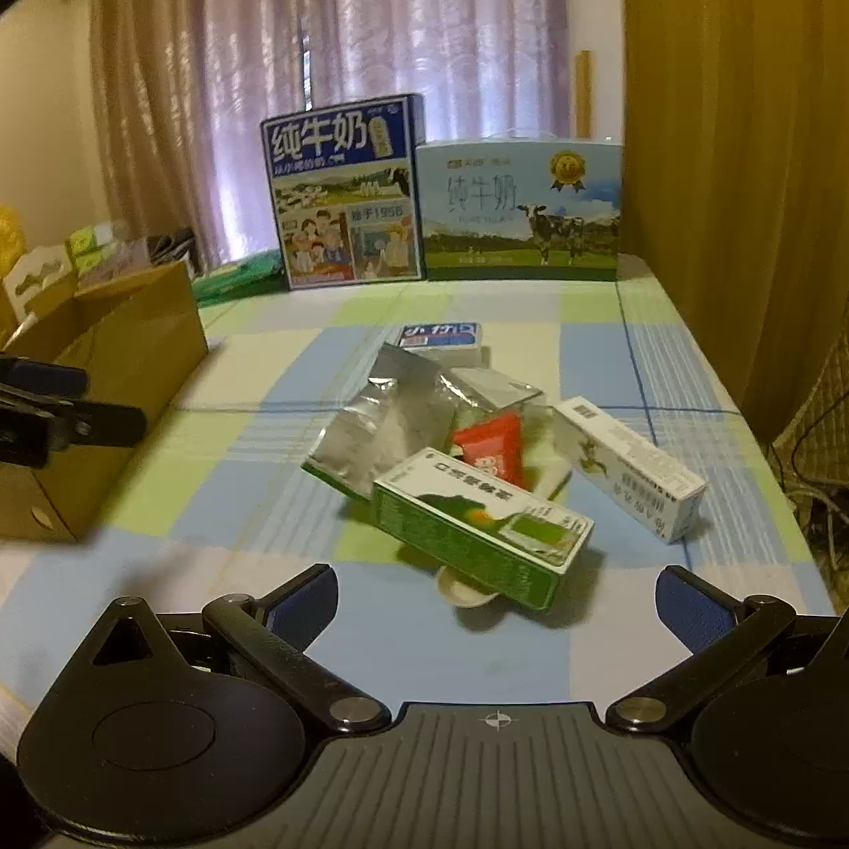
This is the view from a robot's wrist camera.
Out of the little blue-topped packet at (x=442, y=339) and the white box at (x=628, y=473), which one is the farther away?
Looks like the little blue-topped packet.
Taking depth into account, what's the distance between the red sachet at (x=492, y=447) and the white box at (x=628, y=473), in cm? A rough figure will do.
~9 cm
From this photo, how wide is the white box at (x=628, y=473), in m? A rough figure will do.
About 0.05 m across.
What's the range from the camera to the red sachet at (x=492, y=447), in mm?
About 322 mm.
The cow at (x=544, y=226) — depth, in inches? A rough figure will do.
Maybe 24 in.
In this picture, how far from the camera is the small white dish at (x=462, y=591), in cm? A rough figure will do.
I'd estimate 26 cm.
